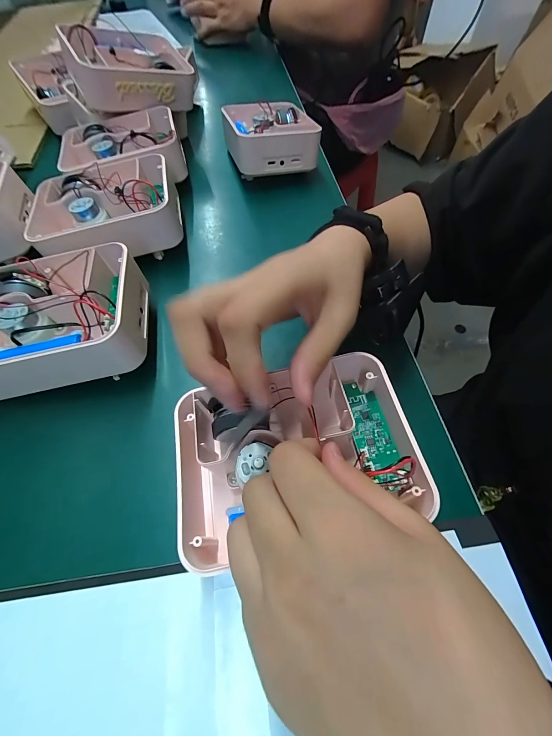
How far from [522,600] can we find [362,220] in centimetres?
23.5

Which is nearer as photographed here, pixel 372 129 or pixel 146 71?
pixel 146 71

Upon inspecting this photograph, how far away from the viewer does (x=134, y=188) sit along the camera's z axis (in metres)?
0.268

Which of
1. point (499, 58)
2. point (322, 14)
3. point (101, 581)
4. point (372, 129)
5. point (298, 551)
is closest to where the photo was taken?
point (298, 551)

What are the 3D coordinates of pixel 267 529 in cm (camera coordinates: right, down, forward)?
(-0.3, 5.6, 10.8)

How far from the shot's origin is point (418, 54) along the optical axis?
1.513 metres

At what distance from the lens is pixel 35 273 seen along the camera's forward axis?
24.1cm

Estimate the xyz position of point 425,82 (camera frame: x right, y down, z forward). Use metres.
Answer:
(0.732, -1.400, 1.519)

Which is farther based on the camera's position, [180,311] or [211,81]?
[211,81]

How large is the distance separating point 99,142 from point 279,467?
418 millimetres

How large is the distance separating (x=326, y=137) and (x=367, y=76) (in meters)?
0.129

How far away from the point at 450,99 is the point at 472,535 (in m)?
2.118

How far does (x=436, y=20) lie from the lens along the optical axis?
1.868 meters

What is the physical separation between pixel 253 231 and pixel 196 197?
0.257 ft

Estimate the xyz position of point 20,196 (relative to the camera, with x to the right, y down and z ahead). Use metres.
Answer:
(-0.246, -0.166, 0.298)

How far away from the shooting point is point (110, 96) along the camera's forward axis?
34.1 cm

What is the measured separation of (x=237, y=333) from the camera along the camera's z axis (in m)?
0.125

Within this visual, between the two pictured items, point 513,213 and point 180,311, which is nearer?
point 180,311

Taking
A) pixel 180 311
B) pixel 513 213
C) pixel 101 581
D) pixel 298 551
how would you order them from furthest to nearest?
pixel 513 213
pixel 101 581
pixel 180 311
pixel 298 551

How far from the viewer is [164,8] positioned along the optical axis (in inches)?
29.73

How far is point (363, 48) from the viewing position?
0.615 meters

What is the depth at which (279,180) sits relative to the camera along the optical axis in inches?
14.85

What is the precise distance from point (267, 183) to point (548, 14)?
1.628 meters
